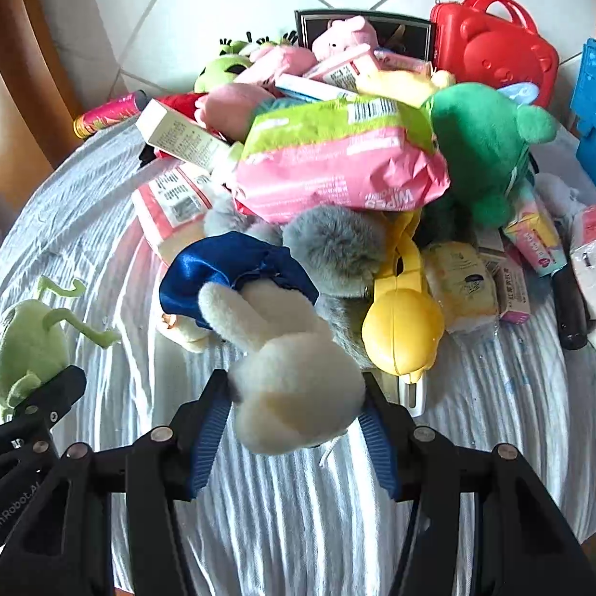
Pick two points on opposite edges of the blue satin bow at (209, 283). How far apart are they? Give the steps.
Physical span ≈ 6.2 cm
Edges: (158, 297), (296, 260)
Span in the image = √((296 − 158)² + (297 − 260)²) = 143 px
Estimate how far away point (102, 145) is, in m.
0.49
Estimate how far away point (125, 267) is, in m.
0.29
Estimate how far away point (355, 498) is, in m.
0.17
